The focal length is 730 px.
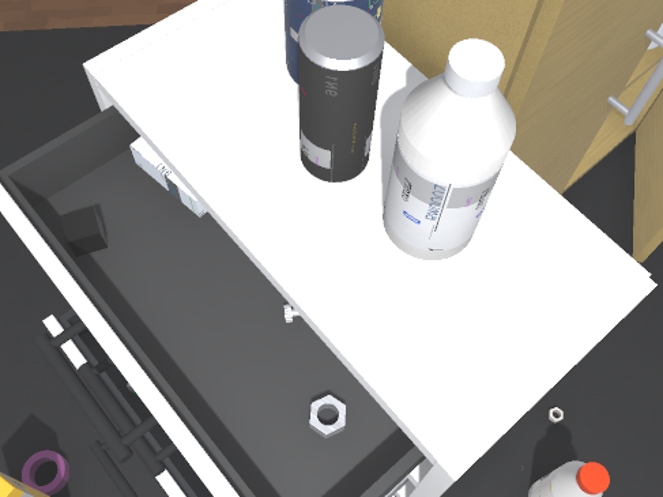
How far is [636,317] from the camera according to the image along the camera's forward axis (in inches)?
38.85

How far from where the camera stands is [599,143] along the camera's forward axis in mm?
1103

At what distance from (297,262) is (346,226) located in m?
0.05

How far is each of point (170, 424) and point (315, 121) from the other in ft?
0.72

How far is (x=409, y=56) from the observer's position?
0.63 metres

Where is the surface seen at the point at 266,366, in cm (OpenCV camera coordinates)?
(-5.1, 9.2, 56.7)

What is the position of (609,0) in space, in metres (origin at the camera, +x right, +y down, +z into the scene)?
(0.207, -0.184, 0.532)

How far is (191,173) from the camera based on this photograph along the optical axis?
1.798 feet

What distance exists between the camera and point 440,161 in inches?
16.30

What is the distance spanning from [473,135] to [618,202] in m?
0.75

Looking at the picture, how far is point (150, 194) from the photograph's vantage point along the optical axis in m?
0.63

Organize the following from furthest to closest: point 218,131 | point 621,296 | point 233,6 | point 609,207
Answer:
point 609,207 > point 233,6 > point 218,131 > point 621,296

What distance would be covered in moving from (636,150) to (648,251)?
19.4 cm

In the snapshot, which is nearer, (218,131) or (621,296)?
(621,296)

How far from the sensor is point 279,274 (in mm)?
512

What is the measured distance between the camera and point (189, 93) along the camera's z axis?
0.58m

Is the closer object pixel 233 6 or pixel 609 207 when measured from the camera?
pixel 233 6
